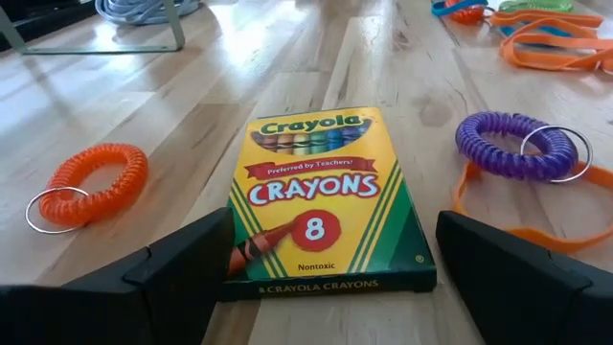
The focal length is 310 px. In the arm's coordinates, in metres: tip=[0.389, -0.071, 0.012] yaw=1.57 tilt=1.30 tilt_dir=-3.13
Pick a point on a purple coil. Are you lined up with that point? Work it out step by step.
Purple coil: at (546, 167)
Going straight down, the gripper lands at: (337, 229)
Offset right in the image ≈ 0.073 m
Offset up in the image ≈ 0.011 m
Image right, in the arm's axes = (cos(yaw), sin(yaw)) = (cos(1.57), sin(1.57)) = (0.001, 1.000)
Image up, in the arm's axes = (-sin(yaw), cos(yaw)) = (-1.000, 0.001)
Move = offset right × image right + offset up × image up = 0.073 × (0.001, 1.000) + 0.011 × (-1.000, 0.001) = (-0.011, 0.073) m
New position = tip + move = (0.389, -0.071) + (-0.011, 0.073) = (0.378, 0.002) m
Distance to move = √((-0.011)² + 0.073²) = 0.074 m
Lined up (within 0.02 m)? 0.074 ≥ 0.02, so no
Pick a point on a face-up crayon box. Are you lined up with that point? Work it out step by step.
Face-up crayon box: at (330, 240)
Going straight down, the gripper lands at: (337, 229)
Offset right in the image ≈ -0.003 m
Offset up in the image ≈ -0.007 m
Image right, in the arm's axes = (cos(yaw), sin(yaw)) = (cos(1.57), sin(1.57)) = (0.001, 1.000)
Image up, in the arm's axes = (-sin(yaw), cos(yaw)) = (-1.000, 0.001)
Move = offset right × image right + offset up × image up = -0.003 × (0.001, 1.000) + (-0.007) × (-1.000, 0.001) = (0.007, -0.003) m
New position = tip + move = (0.389, -0.071) + (0.007, -0.003) = (0.396, -0.074) m
Distance to move = √(0.007² + (-0.003)²) = 0.008 m
Lined up (within 0.02 m)? 0.008 < 0.02, so yes
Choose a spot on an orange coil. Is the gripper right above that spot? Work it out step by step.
Orange coil: at (67, 211)
Going straight down, the gripper lands at: (337, 229)
Offset right in the image ≈ -0.113 m
Offset up in the image ≈ 0.018 m
Image right, in the arm's axes = (cos(yaw), sin(yaw)) = (cos(1.57), sin(1.57)) = (0.001, 1.000)
Image up, in the arm's axes = (-sin(yaw), cos(yaw)) = (-1.000, 0.001)
Move = offset right × image right + offset up × image up = -0.113 × (0.001, 1.000) + 0.018 × (-1.000, 0.001) = (-0.018, -0.113) m
New position = tip + move = (0.389, -0.071) + (-0.018, -0.113) = (0.371, -0.184) m
Distance to move = √((-0.018)² + (-0.113)²) = 0.114 m
Lined up (within 0.02 m)? 0.114 ≥ 0.02, so no
